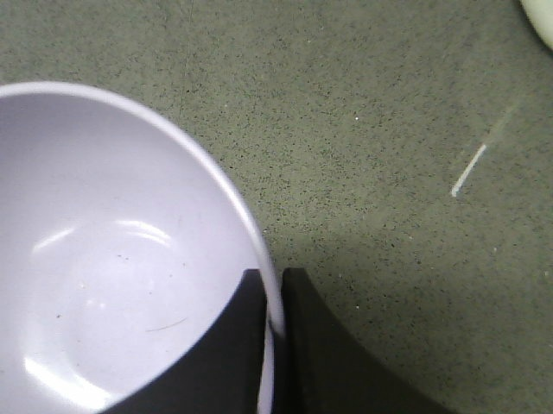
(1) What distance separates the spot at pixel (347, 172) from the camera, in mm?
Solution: 438
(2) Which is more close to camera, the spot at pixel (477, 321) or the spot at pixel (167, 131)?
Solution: spot at pixel (167, 131)
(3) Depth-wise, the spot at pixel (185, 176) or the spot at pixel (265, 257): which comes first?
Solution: spot at pixel (265, 257)
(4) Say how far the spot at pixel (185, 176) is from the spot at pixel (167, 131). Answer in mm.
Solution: 18
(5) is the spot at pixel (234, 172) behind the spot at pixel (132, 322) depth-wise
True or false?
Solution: true
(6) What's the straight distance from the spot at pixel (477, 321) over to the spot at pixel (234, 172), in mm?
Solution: 259
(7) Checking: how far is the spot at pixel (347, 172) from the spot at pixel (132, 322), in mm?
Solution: 312
